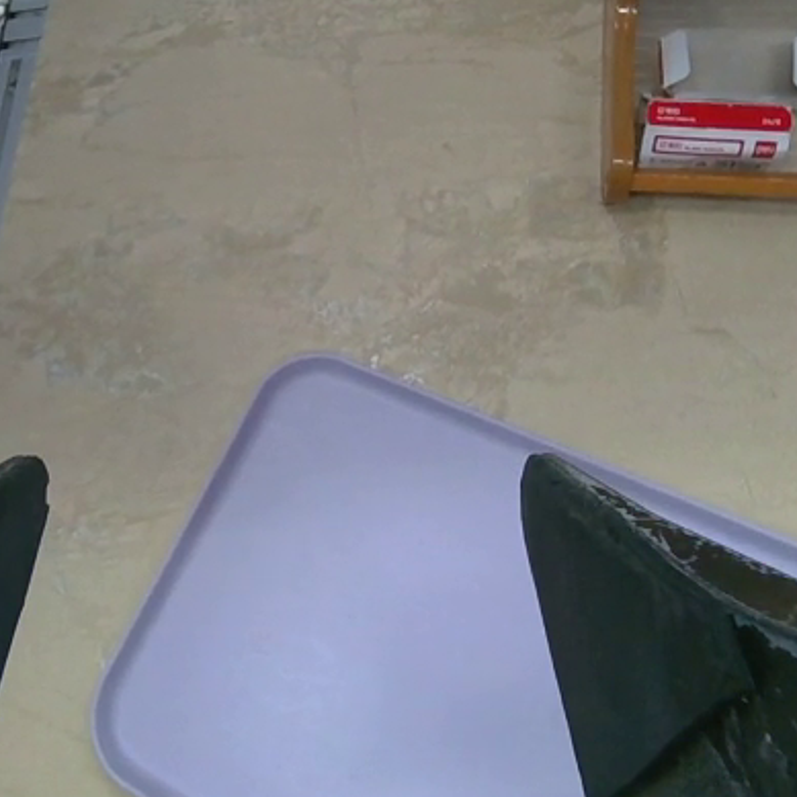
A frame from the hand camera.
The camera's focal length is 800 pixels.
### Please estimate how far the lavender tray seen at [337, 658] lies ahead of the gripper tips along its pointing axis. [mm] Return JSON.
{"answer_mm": 55}

